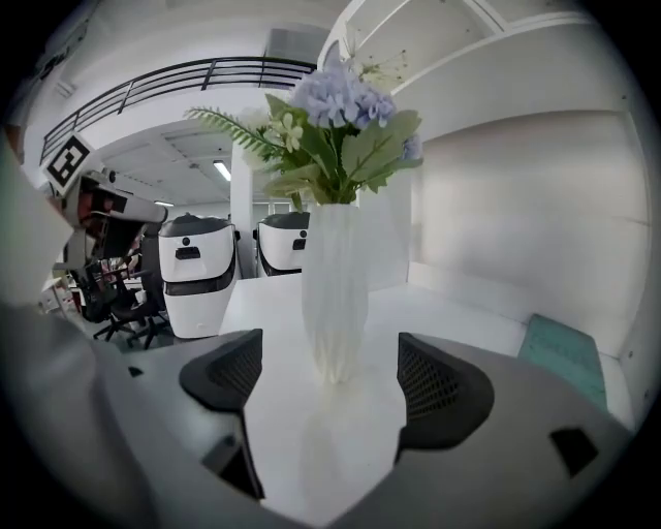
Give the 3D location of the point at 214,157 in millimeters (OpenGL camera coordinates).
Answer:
(-2016, 1793, -2021)

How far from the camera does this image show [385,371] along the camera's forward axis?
18.4 centimetres

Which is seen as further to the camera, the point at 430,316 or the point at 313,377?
the point at 430,316

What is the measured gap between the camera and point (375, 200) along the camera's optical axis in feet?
1.347

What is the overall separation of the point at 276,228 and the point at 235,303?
27.63 inches

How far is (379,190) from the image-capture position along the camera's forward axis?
408 millimetres

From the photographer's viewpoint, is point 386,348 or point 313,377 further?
point 386,348

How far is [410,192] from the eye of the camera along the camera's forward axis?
467mm

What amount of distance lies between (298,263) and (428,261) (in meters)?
0.799

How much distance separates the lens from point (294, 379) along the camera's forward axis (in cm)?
17.5

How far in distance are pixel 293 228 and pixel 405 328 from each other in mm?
914

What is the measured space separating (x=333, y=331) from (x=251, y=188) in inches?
70.07

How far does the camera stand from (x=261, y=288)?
0.489m

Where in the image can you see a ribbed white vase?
(337, 300)

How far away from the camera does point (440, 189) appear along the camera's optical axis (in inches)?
17.06

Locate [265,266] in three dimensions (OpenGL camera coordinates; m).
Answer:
(-0.460, -0.033, -1.053)

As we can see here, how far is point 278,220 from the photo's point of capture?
1010mm

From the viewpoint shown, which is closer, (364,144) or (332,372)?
(364,144)
